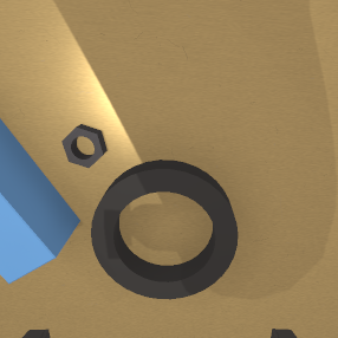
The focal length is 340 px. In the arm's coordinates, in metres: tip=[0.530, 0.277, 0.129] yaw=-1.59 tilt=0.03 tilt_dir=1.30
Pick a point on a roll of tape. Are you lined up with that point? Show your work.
Roll of tape: at (159, 274)
Where the gripper would land: (171, 208)
Offset right in the image ≈ -0.010 m
Offset up in the image ≈ -0.053 m
Image right, in the arm's axes = (cos(yaw), sin(yaw)) = (cos(-1.59), sin(-1.59)) = (-0.019, -1.000)
Image up, in the arm's axes = (-sin(yaw), cos(yaw)) = (1.000, -0.019)
Move = offset right × image right + offset up × image up = -0.010 × (-0.019, -1.000) + (-0.053) × (1.000, -0.019) = (-0.053, 0.011) m
Target = tip + move = (0.530, 0.277) + (-0.053, 0.011) = (0.477, 0.288) m
Length of the move = √((-0.053)² + 0.011²) = 0.054 m
Lined up (within 0.02 m)? 0.054 ≥ 0.02, so no
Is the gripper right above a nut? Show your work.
Nut: at (77, 153)
Where the gripper would land: (171, 208)
Offset right in the image ≈ -0.068 m
Offset up in the image ≈ 0.045 m
Image right, in the arm's axes = (cos(yaw), sin(yaw)) = (cos(-1.59), sin(-1.59)) = (-0.019, -1.000)
Image up, in the arm's axes = (-sin(yaw), cos(yaw)) = (1.000, -0.019)
Move = offset right × image right + offset up × image up = -0.068 × (-0.019, -1.000) + 0.045 × (1.000, -0.019) = (0.046, 0.067) m
Target = tip + move = (0.530, 0.277) + (0.046, 0.067) = (0.576, 0.344) m
Length of the move = √(0.046² + 0.067²) = 0.081 m
Lined up (within 0.02 m)? 0.081 ≥ 0.02, so no
